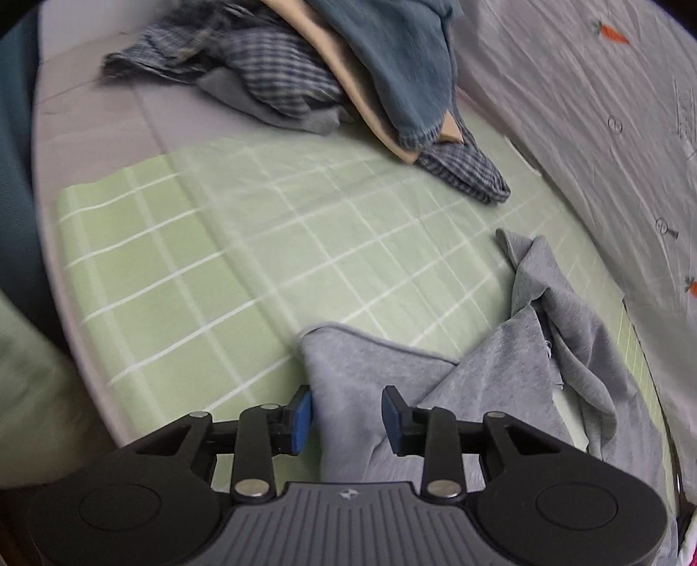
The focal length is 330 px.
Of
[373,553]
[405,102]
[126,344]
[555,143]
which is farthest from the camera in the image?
[555,143]

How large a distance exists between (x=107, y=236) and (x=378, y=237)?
0.191 m

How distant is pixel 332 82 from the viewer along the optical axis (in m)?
0.230

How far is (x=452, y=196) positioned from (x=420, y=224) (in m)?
0.075

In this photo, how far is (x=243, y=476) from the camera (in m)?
0.063

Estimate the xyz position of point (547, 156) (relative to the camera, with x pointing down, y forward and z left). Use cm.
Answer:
(-27.6, 43.5, -35.0)

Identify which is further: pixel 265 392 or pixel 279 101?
pixel 279 101

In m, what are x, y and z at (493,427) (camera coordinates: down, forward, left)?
(0.033, 0.084, -0.043)

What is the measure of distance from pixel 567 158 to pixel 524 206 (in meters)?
0.189

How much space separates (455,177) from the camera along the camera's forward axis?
302 mm

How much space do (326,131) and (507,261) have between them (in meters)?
0.218

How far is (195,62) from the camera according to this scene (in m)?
0.213

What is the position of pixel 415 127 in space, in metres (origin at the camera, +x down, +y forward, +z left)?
(-0.173, 0.258, -0.063)

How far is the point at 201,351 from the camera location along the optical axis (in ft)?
0.521

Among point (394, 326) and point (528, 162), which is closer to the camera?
point (394, 326)

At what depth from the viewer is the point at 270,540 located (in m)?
0.045

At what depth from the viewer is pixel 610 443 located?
0.809ft

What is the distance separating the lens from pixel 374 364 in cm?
19.0

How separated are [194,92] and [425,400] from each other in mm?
322

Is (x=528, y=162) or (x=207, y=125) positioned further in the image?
(x=528, y=162)

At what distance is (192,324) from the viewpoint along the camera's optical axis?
0.162 meters

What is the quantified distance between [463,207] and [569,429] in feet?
0.827

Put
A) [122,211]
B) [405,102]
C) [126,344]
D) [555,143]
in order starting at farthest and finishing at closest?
1. [555,143]
2. [405,102]
3. [122,211]
4. [126,344]
